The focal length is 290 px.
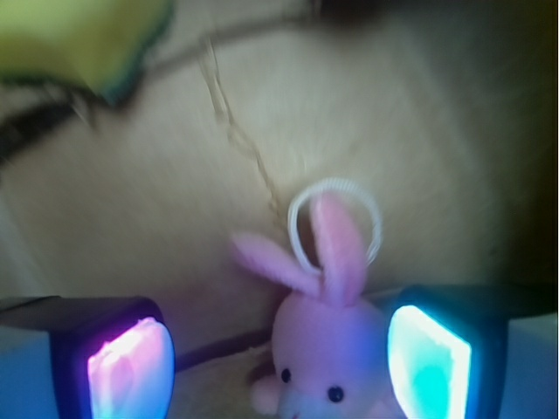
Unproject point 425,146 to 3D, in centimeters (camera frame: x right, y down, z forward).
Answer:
(6.2, -2.6, 10.9)

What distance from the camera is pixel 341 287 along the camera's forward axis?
7.5 cm

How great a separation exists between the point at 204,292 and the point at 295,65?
0.092 meters

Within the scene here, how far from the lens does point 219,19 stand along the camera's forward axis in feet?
0.333

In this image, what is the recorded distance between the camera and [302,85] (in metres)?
0.105

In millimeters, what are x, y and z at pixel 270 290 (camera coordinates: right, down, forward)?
(2, 30, 112)

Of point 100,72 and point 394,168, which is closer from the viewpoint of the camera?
point 100,72

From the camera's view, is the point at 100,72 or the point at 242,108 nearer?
the point at 100,72

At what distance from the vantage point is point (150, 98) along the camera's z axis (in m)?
0.102

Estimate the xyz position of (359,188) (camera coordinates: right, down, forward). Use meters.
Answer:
(0.036, -0.010, 0.109)

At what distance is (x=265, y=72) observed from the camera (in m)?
0.104

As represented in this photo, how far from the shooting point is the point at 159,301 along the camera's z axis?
0.364 ft

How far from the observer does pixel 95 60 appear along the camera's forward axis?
0.073 metres

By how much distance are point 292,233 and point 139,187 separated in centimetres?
6.0

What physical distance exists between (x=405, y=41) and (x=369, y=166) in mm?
50

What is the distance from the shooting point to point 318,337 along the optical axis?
0.244ft

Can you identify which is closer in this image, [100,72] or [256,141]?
[100,72]

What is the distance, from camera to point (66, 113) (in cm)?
9.9

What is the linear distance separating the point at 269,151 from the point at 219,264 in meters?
0.047

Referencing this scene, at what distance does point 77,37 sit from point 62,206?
0.212 ft
